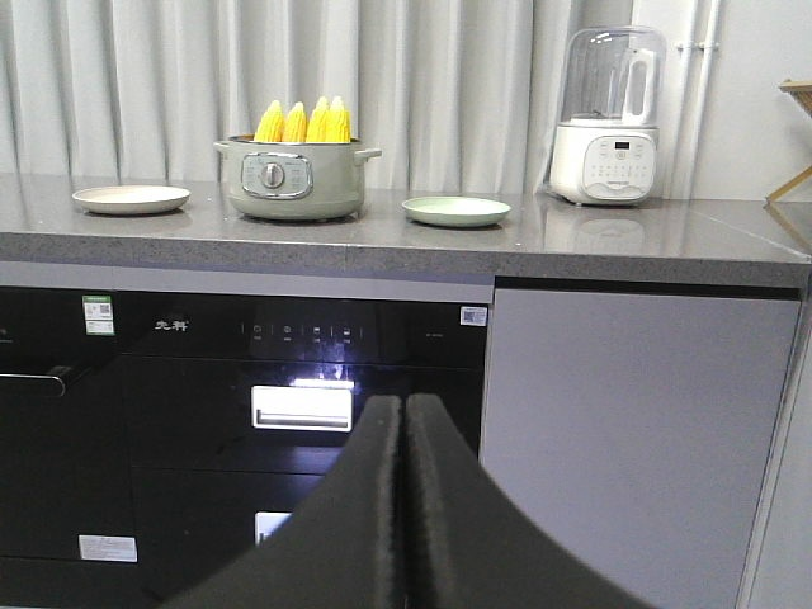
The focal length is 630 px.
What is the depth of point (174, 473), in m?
1.081
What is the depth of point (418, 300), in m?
0.974
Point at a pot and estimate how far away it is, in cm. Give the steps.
Position in the image: (281, 180)
Edge pixels: (226, 176), (363, 182)
Size in the image = sqrt((363 - 226)^2 + (182 - 176)^2) = 137 px
Real size ≈ 23.6 cm
Depth = focal length * real size / size in the image = 630 * 23.6 / 137 = 108.5 cm
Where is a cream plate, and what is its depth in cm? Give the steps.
Position in the image: (472, 216)
Edge pixels: (406, 211), (509, 211)
Size in the image = 509 - 406 = 103 px
Real size ≈ 17.9 cm
Depth = focal length * real size / size in the image = 630 * 17.9 / 103 = 109.5 cm
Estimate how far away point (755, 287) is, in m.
0.946
